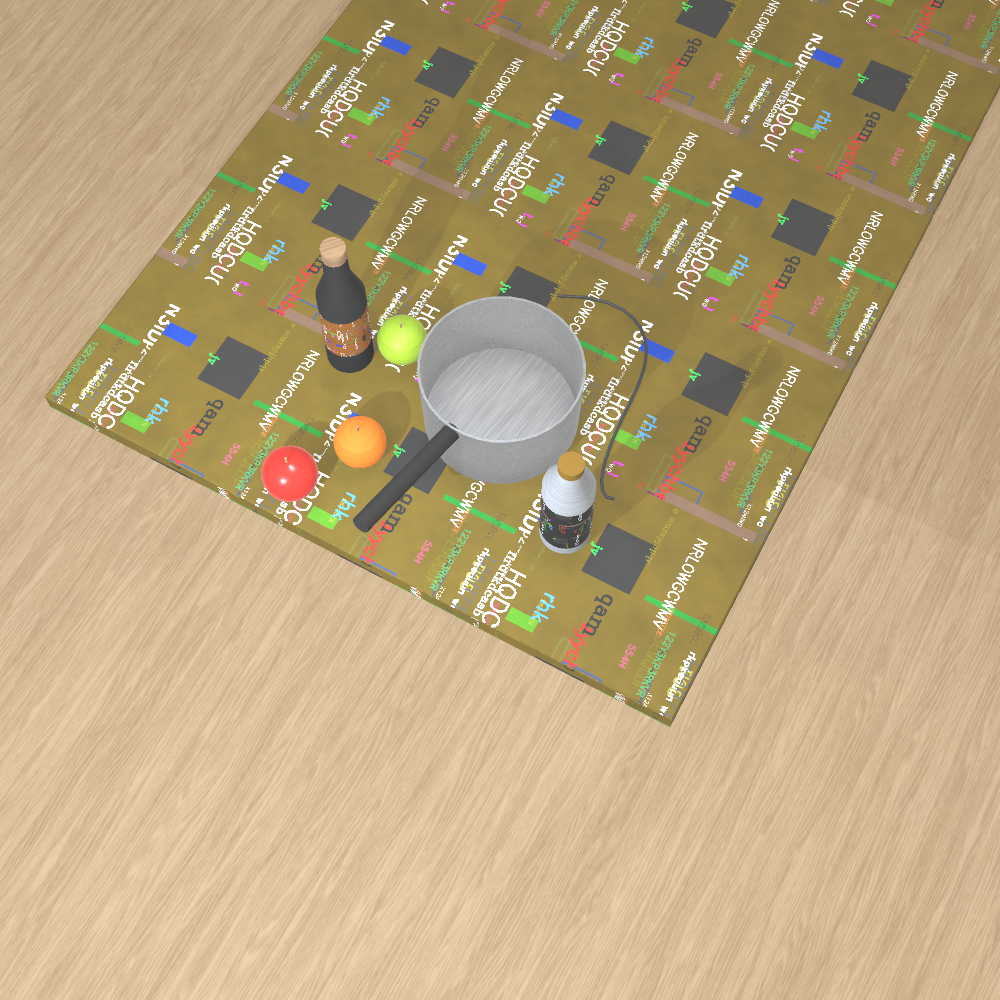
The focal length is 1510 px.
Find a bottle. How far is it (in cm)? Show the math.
Pixel: (567, 504)
Endpoints: (541, 500), (593, 505)
Apparent size = √((593 - 541)² + (505 - 500)²) = 52 px
Physical size ≈ 5.9 cm
Distance from the camera = focal length × physical size / apparent size = 1510 × 5.9 / 52 = 171.3 cm
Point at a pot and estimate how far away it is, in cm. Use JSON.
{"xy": [493, 396], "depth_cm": 189.5}
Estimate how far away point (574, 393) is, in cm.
188.7
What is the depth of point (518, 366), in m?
1.914
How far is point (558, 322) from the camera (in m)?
1.822
